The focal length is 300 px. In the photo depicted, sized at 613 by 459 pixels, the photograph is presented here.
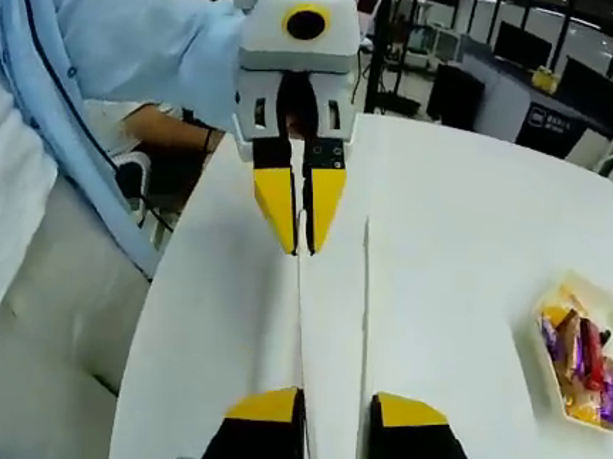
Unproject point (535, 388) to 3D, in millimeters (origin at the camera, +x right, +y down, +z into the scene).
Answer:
(224, 152, 200)

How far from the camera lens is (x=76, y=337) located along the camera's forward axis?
8.20 inches

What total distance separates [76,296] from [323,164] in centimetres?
25.1

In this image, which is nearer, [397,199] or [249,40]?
[249,40]

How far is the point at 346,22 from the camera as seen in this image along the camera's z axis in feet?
0.512

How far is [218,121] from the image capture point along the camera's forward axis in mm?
254

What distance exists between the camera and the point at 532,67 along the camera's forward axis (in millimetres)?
1902

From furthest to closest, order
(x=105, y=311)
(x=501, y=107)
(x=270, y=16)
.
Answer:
(x=501, y=107), (x=105, y=311), (x=270, y=16)

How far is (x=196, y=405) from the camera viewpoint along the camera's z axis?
0.200 metres

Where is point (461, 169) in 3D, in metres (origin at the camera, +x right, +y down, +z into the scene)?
(0.265, -0.109, 0.465)

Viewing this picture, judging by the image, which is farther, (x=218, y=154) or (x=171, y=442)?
(x=218, y=154)

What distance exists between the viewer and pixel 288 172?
0.174 m

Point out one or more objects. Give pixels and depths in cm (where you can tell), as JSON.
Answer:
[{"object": "white table", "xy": [455, 243], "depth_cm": 33.7}, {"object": "light blue shirt", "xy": [128, 31]}]

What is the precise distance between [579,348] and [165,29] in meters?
0.483

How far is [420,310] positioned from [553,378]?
6.07 inches

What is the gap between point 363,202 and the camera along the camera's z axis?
38.3cm

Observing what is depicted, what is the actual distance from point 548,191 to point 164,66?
65.8cm

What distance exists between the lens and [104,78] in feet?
0.712
